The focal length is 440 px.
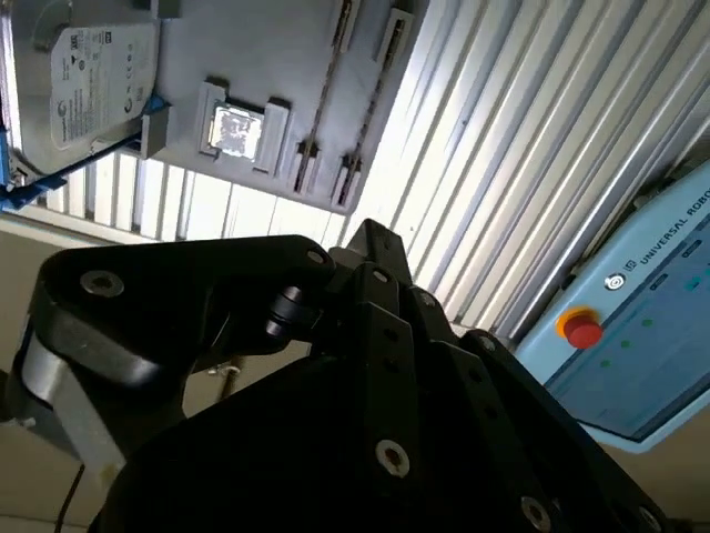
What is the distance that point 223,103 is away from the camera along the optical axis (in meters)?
0.319

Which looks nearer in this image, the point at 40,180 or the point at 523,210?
the point at 40,180

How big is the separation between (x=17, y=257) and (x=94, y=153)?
22.8 centimetres

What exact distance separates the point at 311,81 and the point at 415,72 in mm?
77

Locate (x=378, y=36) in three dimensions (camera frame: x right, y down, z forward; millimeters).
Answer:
(17, -160, 304)

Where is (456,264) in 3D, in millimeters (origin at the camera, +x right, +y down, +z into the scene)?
(95, -1, 406)

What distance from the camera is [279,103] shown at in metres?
0.326

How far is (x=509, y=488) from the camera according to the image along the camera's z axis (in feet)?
0.215

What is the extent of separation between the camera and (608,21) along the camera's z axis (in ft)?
0.994

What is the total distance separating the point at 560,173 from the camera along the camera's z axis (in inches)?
14.15

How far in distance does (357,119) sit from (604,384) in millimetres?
360

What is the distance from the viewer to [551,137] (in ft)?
1.129

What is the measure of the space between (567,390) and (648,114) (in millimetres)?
266

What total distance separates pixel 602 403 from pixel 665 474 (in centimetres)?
23.0

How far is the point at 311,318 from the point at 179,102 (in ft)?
0.933

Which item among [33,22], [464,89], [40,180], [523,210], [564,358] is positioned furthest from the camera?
[564,358]

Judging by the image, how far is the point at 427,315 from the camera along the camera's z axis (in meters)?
0.117

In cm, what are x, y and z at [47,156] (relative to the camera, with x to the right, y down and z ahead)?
(-15.5, -5.6, 22.0)

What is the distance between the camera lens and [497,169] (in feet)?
1.174

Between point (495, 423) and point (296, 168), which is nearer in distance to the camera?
point (495, 423)

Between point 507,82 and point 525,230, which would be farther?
point 525,230

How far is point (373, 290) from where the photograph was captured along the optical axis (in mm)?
110

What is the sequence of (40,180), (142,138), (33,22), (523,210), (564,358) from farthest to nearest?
(564,358), (523,210), (142,138), (40,180), (33,22)
